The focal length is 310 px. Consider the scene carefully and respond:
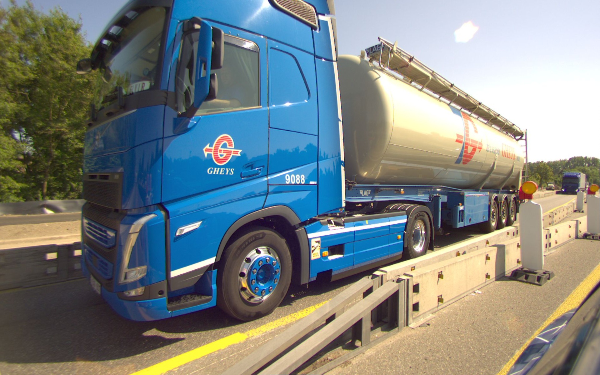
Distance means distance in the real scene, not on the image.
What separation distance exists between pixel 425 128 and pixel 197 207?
4.78m

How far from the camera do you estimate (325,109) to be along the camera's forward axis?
4.06 meters

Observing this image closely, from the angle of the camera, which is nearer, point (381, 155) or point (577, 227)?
point (381, 155)

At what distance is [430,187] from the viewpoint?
299 inches

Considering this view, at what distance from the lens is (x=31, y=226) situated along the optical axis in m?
8.51

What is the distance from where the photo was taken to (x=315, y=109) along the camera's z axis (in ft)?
12.8

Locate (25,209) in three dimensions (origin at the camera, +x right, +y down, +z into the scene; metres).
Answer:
(-10.06, 0.92, 11.52)

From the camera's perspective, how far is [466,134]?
24.7ft

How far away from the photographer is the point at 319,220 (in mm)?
4453

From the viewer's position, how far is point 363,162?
550 cm

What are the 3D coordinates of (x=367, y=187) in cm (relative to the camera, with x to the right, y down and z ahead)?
(132, 5, 569)

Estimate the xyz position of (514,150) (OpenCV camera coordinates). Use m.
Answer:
(7.92, -1.16, 11.25)

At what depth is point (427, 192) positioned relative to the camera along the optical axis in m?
7.42

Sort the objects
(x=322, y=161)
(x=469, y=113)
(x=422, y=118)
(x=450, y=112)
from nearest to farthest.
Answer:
(x=322, y=161), (x=422, y=118), (x=450, y=112), (x=469, y=113)

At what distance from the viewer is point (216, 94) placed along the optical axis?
2998mm

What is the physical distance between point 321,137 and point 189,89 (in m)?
1.71

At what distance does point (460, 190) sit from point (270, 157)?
7642 mm

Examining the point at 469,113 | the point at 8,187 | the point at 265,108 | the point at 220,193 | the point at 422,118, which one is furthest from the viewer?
the point at 8,187

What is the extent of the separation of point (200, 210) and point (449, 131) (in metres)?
5.93

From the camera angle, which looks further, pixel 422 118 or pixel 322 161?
pixel 422 118

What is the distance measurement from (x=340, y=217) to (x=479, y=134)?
19.4 feet

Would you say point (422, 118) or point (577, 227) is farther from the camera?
point (577, 227)

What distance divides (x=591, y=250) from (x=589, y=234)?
2531mm
